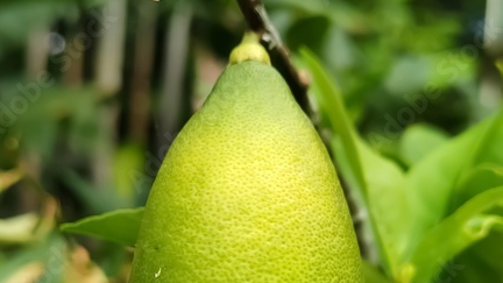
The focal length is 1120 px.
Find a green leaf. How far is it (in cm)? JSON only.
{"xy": [368, 172], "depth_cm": 27.0}
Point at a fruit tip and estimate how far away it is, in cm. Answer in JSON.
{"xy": [249, 50], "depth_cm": 22.7}
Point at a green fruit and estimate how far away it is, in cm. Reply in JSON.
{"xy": [248, 267], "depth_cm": 20.7}
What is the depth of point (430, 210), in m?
0.275
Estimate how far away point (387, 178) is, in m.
0.270
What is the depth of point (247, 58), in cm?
22.6
